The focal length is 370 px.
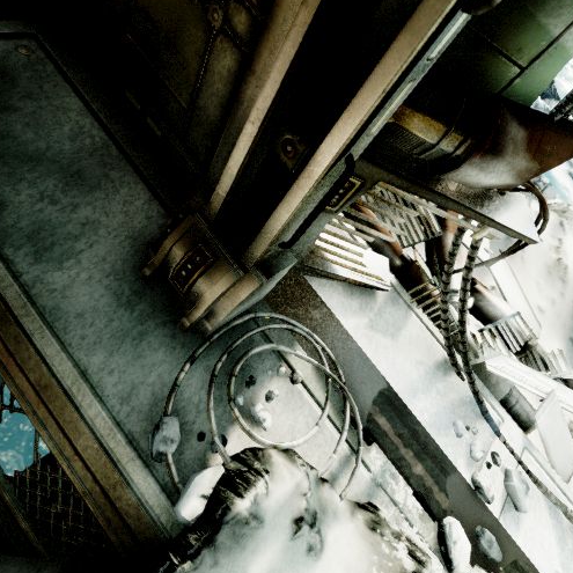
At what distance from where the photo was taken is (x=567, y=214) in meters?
4.57

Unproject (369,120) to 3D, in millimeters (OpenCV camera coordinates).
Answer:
(216, -426, 916)

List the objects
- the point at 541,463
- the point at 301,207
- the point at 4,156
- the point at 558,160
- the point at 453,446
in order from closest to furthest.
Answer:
the point at 301,207
the point at 558,160
the point at 4,156
the point at 453,446
the point at 541,463

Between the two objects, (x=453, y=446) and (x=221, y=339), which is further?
(x=453, y=446)

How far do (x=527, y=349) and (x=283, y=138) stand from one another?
270cm

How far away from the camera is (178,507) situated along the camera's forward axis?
4.49 feet

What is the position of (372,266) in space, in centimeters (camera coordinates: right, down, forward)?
(53, -12, 225)

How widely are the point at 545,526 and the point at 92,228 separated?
9.33ft

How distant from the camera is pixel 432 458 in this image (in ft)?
6.38

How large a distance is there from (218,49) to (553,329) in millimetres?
4026

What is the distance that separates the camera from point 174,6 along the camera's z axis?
1431 millimetres

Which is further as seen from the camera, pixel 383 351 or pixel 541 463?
pixel 541 463

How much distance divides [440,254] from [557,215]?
9.68 feet

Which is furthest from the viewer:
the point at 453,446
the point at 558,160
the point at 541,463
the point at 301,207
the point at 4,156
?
the point at 541,463

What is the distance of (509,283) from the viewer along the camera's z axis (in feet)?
10.3

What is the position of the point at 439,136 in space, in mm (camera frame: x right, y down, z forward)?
(534, -525, 1231)

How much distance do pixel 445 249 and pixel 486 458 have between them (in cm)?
150

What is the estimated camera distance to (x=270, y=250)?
1.45 m

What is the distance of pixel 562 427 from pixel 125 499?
8.59ft

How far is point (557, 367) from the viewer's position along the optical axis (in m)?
2.65

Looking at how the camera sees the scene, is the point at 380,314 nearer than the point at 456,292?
Yes

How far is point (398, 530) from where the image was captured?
1606mm

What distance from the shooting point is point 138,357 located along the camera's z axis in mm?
1574
